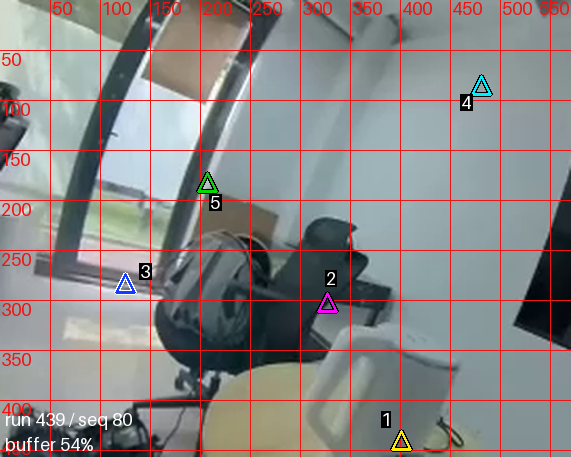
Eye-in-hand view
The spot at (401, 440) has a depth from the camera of 0.33 m.
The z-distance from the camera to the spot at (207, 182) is 2.59 m.
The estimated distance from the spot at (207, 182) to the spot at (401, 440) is 2.47 m.
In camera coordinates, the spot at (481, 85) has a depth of 1.59 m.
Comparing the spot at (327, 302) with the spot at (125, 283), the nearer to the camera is the spot at (327, 302).
